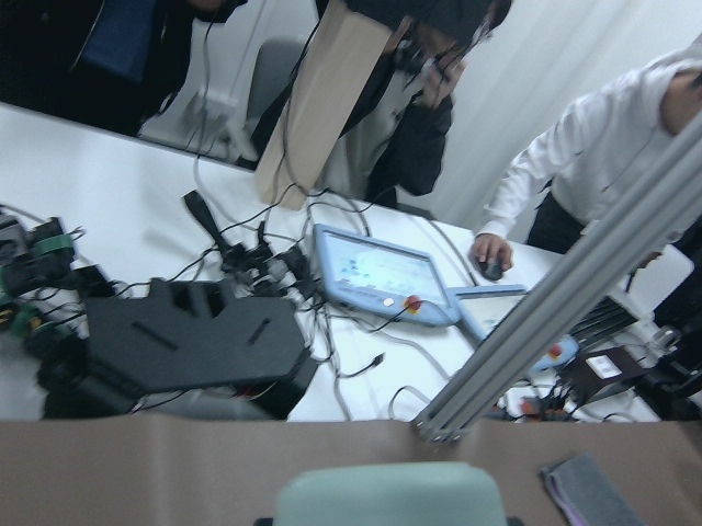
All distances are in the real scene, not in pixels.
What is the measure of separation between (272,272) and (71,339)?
336 mm

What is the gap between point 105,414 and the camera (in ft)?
1.48

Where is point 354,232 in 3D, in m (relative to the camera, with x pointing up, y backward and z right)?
(0.067, -1.028, 0.007)

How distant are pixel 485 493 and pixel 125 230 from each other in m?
0.77

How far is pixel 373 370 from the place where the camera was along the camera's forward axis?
30.81 inches

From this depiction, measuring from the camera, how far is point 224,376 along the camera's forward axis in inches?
19.38

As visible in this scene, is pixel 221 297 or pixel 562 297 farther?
pixel 221 297

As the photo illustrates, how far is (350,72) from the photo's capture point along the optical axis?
34.17 inches

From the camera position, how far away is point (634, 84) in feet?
3.93

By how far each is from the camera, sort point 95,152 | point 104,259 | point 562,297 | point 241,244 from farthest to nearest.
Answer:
1. point 95,152
2. point 241,244
3. point 104,259
4. point 562,297

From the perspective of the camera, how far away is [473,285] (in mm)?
1088

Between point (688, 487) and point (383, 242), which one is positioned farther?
point (383, 242)

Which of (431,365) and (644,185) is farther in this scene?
(431,365)

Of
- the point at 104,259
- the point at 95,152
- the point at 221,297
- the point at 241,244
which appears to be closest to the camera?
the point at 221,297

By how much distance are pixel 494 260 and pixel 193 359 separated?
2.643 ft

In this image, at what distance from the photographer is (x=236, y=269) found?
0.77 metres

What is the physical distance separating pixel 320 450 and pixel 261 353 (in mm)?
120

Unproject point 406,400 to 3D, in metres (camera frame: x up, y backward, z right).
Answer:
(-0.200, -0.757, 0.081)

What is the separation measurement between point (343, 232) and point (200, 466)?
1.909 feet

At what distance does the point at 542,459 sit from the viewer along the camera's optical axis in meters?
0.66

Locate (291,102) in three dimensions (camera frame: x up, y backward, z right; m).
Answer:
(0.290, -0.903, -0.107)

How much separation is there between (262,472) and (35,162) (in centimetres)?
63.3

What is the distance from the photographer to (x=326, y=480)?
0.374ft
